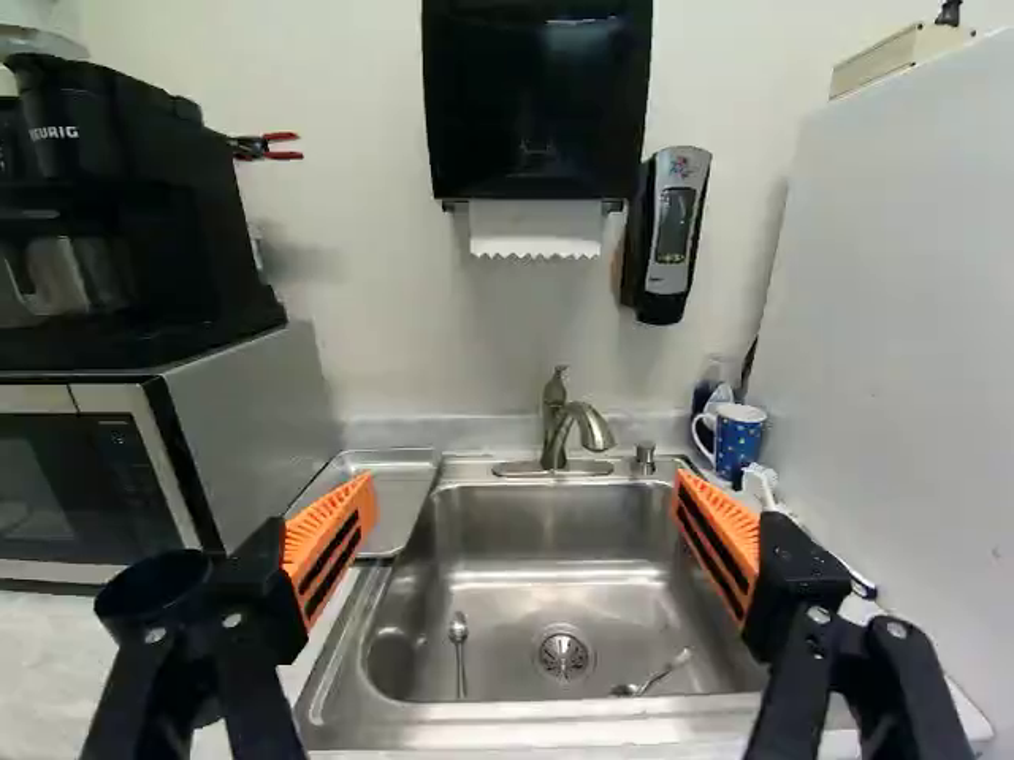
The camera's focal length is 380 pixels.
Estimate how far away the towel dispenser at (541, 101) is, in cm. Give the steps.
Physical span ≈ 29.1 cm
Endpoints: (425, 101), (647, 101)
Span in the image = 647 − 425 = 222 px
Distance from the camera = focal length × physical span / span in the image = 380 × 29.1 / 222 = 49.8 cm
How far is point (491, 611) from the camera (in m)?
0.733
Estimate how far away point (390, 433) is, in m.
0.874
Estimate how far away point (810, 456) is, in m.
0.647
